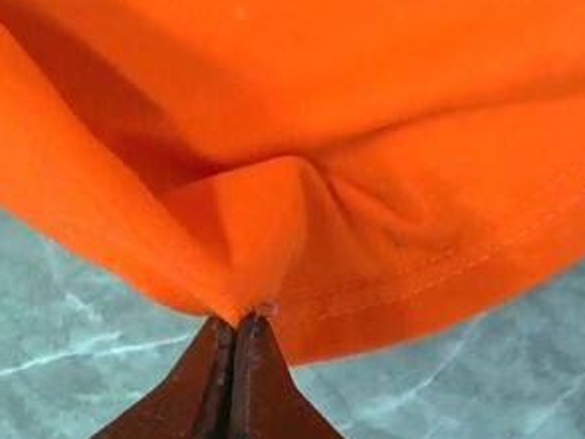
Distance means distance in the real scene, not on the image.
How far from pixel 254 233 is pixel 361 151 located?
3.7 centimetres

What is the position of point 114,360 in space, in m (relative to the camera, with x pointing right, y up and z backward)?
(-0.056, -0.044, -0.240)

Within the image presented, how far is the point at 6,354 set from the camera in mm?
247

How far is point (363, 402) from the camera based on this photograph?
0.229m

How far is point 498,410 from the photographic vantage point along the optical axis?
0.222m

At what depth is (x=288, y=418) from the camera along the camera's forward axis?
94 millimetres

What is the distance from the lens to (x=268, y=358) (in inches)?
4.72

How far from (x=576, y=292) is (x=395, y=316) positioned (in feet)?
0.157

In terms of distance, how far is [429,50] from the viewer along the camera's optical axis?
0.182 metres

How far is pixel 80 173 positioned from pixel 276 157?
5.2 centimetres

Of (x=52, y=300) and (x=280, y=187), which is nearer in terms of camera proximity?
(x=280, y=187)

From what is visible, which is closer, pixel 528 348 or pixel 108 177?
pixel 108 177

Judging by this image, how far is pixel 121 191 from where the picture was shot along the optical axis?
163mm

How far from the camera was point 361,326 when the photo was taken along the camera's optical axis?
201 mm

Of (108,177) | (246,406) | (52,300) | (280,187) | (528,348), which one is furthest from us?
(52,300)

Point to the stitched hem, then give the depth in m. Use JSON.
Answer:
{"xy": [568, 213], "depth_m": 0.188}

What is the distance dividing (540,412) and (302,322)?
75mm

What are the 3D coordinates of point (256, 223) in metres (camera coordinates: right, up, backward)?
(-0.008, -0.001, -0.176)
